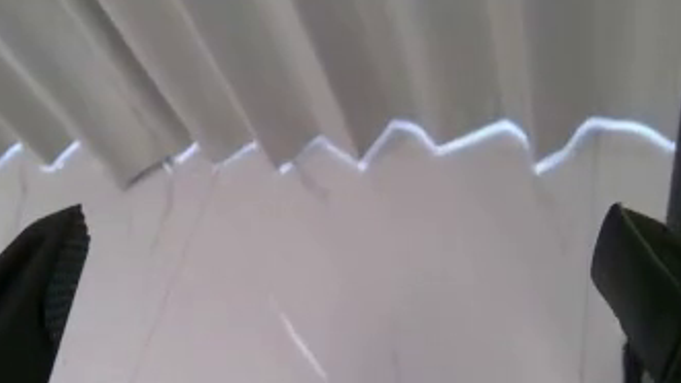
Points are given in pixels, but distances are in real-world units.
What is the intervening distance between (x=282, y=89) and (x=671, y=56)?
663 mm

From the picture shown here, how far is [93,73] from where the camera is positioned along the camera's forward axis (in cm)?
135.3

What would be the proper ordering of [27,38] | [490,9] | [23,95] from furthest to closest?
[23,95] → [27,38] → [490,9]

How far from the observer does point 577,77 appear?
1.174m

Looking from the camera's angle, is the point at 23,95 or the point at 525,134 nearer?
the point at 525,134

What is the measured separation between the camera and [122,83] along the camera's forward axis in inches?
53.33

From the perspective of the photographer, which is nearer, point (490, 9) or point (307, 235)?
point (490, 9)

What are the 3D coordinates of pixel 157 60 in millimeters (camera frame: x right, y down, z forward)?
(-350, -248, 1269)

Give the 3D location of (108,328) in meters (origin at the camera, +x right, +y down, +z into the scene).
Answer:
(-0.474, 0.279, 1.309)

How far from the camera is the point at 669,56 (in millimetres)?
1111

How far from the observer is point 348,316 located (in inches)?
46.51

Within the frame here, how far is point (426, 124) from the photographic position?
52.31 inches

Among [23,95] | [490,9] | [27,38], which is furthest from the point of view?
[23,95]

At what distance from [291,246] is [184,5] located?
1.594ft

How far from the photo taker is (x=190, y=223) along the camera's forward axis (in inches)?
55.63

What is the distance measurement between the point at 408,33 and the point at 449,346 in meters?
0.527

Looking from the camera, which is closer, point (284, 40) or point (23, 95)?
point (284, 40)

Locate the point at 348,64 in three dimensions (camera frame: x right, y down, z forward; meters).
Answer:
(0.012, -0.225, 1.224)

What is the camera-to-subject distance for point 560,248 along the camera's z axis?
1.158 m

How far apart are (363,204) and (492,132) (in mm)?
284

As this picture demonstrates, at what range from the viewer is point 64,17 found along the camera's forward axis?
49.28 inches

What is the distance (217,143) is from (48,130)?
19.19 inches

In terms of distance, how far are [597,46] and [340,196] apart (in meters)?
0.528
